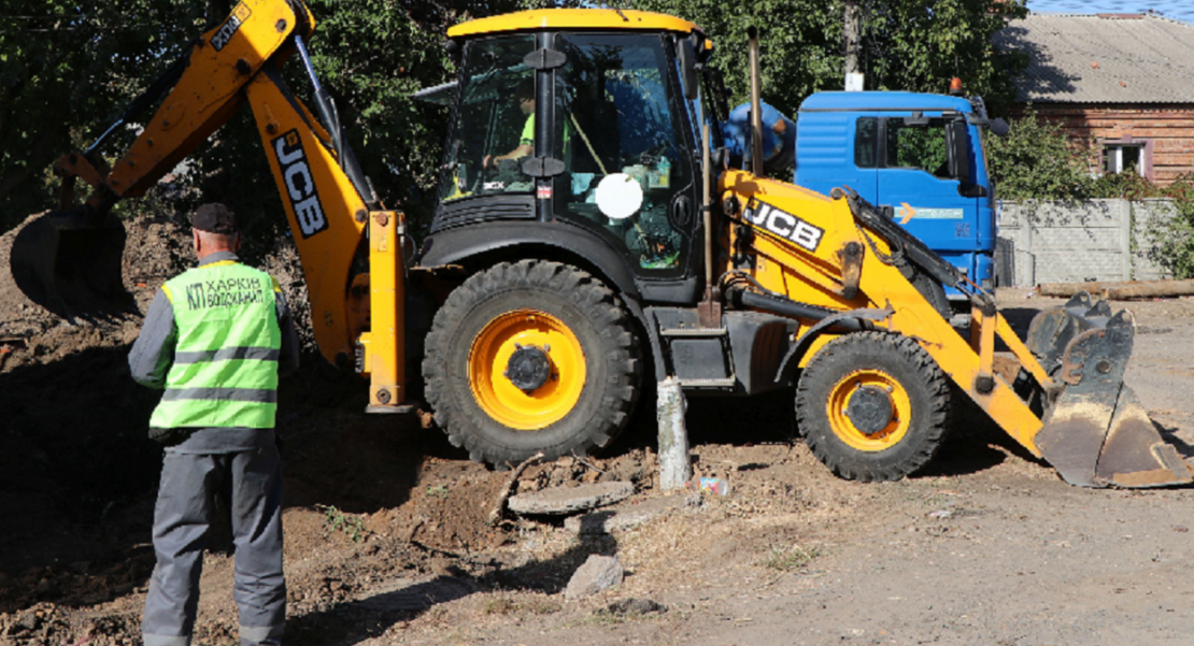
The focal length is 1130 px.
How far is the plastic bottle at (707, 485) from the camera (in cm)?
677.0
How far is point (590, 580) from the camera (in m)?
5.445
